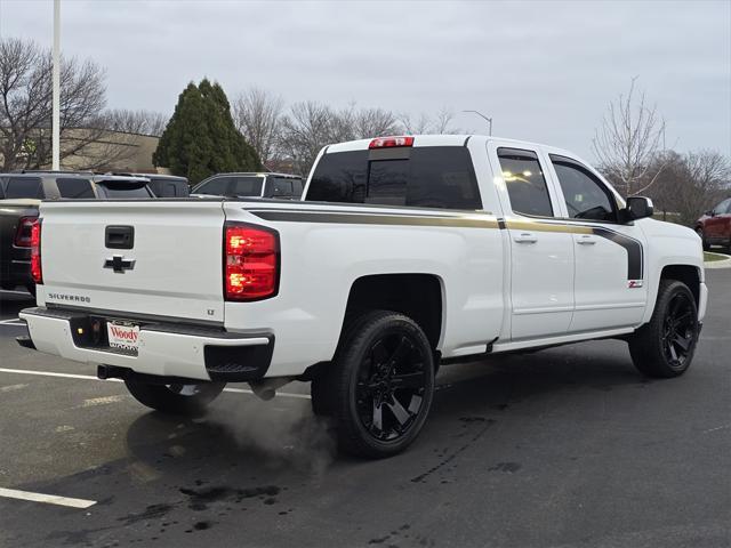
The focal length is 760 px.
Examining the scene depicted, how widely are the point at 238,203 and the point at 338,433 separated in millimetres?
1468

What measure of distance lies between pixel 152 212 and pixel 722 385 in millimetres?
5024

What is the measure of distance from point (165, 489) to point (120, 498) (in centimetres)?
24

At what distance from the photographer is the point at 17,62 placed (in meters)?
34.9

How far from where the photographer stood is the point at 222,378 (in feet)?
12.2

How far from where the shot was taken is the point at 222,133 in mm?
43938

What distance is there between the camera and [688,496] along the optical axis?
392cm

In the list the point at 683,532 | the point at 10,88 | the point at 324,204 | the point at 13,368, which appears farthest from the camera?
the point at 10,88

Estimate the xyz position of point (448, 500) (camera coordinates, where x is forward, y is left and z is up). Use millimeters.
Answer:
(3869, -421, -1153)

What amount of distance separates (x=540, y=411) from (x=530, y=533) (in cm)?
226

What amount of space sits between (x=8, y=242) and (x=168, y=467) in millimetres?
6621

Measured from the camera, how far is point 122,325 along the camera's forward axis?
4.07m

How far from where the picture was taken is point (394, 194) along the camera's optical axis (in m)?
5.74

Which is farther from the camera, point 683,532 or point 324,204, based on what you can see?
point 324,204

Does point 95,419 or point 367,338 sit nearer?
point 367,338

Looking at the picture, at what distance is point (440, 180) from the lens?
550cm

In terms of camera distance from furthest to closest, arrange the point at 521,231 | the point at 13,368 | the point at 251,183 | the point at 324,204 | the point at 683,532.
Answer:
the point at 251,183 → the point at 13,368 → the point at 521,231 → the point at 324,204 → the point at 683,532

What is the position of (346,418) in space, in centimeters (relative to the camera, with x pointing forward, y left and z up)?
(420, 10, -80)

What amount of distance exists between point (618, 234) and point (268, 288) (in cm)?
355

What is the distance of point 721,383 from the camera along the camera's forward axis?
21.7ft

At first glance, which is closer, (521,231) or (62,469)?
(62,469)

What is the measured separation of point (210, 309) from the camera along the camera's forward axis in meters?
3.79

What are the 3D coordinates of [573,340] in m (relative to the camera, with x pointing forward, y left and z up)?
(5.87, -1.61, -0.52)
